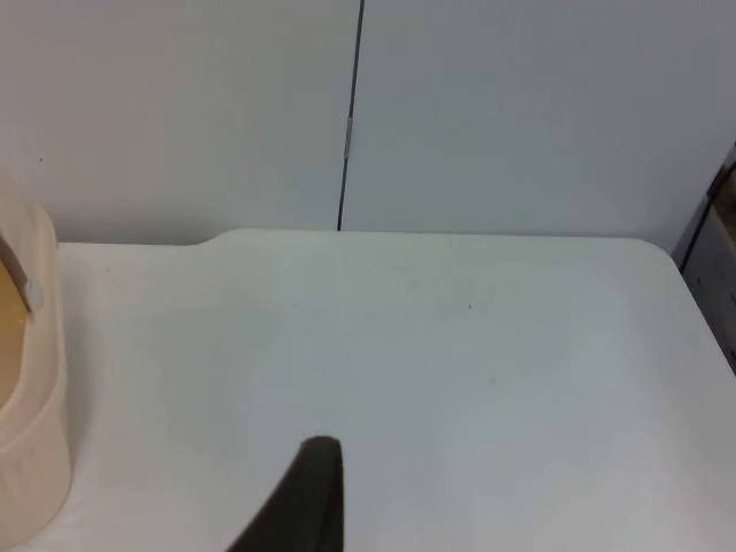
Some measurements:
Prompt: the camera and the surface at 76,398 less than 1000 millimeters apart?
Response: Yep.

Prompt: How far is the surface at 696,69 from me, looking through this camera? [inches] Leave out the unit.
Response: 25.9

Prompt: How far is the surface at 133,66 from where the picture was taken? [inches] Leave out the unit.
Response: 24.1

